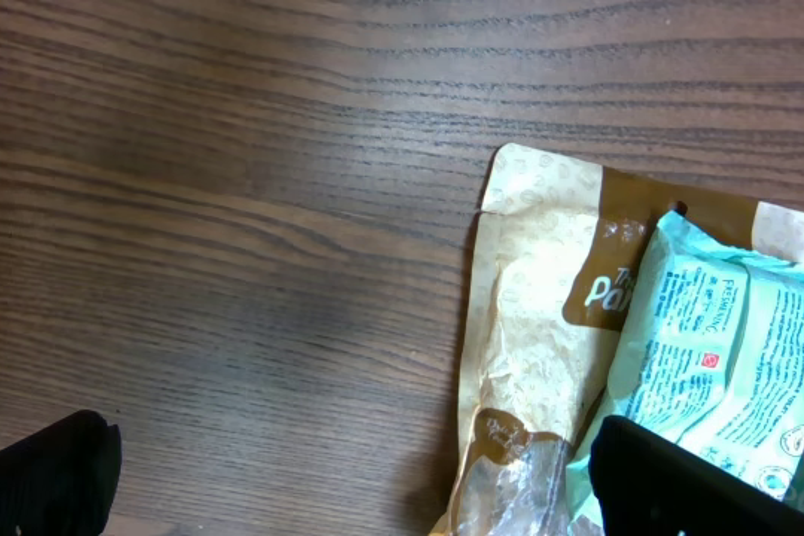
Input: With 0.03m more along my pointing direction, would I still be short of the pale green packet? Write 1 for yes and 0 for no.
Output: 1
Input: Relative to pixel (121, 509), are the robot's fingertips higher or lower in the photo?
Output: In the photo, the robot's fingertips appear higher than pixel (121, 509).
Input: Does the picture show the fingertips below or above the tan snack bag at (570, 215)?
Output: In the picture, the fingertips are below the tan snack bag at (570, 215).
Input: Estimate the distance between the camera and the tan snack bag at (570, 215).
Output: It's roughly 0.187m from the lens.
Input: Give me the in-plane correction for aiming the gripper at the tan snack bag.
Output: It needs 0.089m to the right and 0.008m up.
